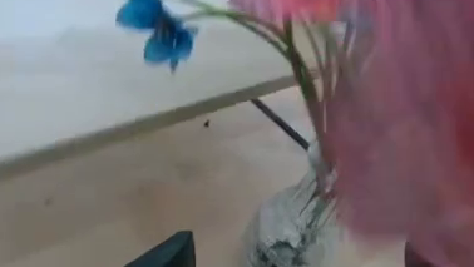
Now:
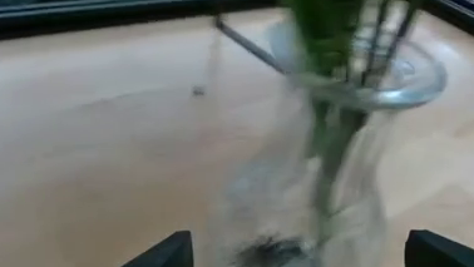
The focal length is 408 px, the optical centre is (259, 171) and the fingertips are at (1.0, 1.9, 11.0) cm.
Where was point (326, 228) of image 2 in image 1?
[313, 239]
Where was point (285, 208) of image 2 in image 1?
[297, 223]
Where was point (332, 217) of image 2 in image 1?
[316, 231]
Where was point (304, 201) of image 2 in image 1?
[306, 220]
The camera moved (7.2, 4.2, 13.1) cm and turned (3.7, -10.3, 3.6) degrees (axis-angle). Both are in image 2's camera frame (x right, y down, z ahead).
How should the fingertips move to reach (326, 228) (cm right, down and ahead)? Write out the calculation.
Same point in image 1: (313, 239)
Lens distortion: small
Without the rotation = (313, 239) rotated by (-3.7, 10.3, -3.6) degrees = (397, 264)
Parallax in x = 397 − 326 = 71 px
Pixels from centre = 397 − 259 = 138 px
Depth = (focal length × move right − pixels from centre × move ahead) ÷ parallax = (408 × 7.2 − 138 × 13.1) ÷ 71 = (2937.6 − 1807.8) ÷ 71 = 1129.8 ÷ 71 = 15.9 cm
Right of the camera = (x − centre x) × depth ÷ focal length = (326 − 259) × 15.9 ÷ 408 = 2.6 cm
Down from the camera = (y − centre y) × depth ÷ focal length = (228 − 171) × 15.9 ÷ 408 = 2.2 cm
From the fingertips = (right, down, depth) − fingertips = (2.6, 2.2, 15.9) − (1.0, 1.9, 11.0) = (1.6, 0.3, 4.9) cm
Would the fingertips close on that exact spot? no
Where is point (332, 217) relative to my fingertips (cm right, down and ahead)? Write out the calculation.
Same point in image 1: (316, 231)
Lens distortion: small
Without the rotation = (316, 231) rotated by (-3.7, 10.3, -3.6) degrees = (400, 255)
Parallax in x = 400 − 332 = 68 px
Pixels from centre = 400 − 259 = 141 px
Depth = (focal length × move right − pixels from centre × move ahead) ÷ parallax = (408 × 7.2 − 141 × 13.1) ÷ 68 = (2937.6 − 1847.1) ÷ 68 = 1090.5 ÷ 68 = 16.0 cm
Right of the camera = (x − centre x) × depth ÷ focal length = (332 − 259) × 16.0 ÷ 408 = 2.9 cm
Down from the camera = (y − centre y) × depth ÷ focal length = (217 − 171) × 16.0 ÷ 408 = 1.8 cm
From the fingertips = (right, down, depth) − fingertips = (2.9, 1.8, 16.0) − (1.0, 1.9, 11.0) = (1.9, -0.1, 5.0) cm
Would the fingertips close on that exact spot? no
